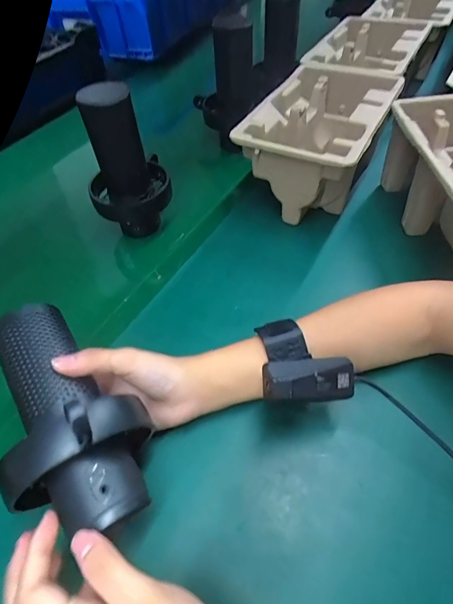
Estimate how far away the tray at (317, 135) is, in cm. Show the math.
Edges: (365, 70), (288, 224)
Actual size ≈ 23.0 cm
Apparent size = √((365 − 288)² + (224 − 70)²) = 172 px
Focal length ≈ 370 px
Distance from the camera = focal length × actual size ÷ apparent size = 370 × 23.0 ÷ 172 = 49.5 cm
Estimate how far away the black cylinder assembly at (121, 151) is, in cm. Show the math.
Edges: (84, 87), (150, 235)
Actual size ≈ 19.6 cm
Apparent size = √((150 − 84)² + (235 − 87)²) = 162 px
Distance from the camera = focal length × actual size ÷ apparent size = 370 × 19.6 ÷ 162 = 44.8 cm
